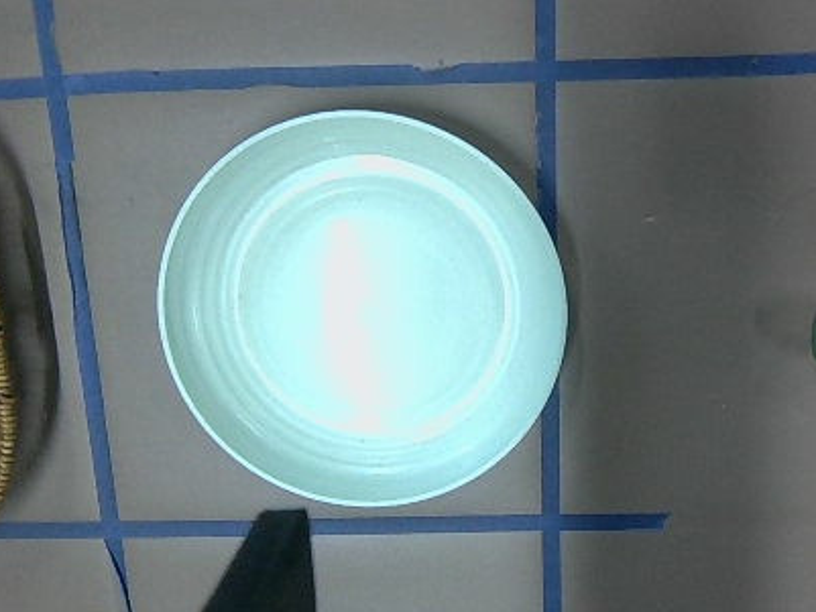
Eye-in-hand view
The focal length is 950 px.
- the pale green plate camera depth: 47.0 cm
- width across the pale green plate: 19.6 cm
